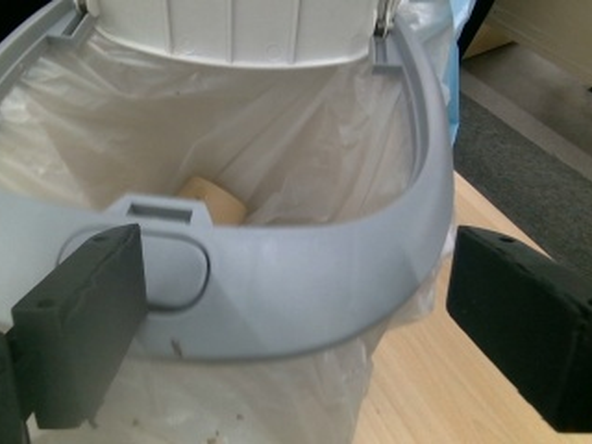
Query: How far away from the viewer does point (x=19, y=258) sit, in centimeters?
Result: The camera is 10.4 cm from point (x=19, y=258).
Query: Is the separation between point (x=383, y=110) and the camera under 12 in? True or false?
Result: True
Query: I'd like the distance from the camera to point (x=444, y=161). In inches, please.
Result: Roughly 5.6 in.
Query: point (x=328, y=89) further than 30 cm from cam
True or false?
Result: False
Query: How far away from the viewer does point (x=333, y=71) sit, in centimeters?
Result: 20.9 cm or so.
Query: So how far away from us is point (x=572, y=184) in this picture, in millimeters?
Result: 1400 mm, roughly.
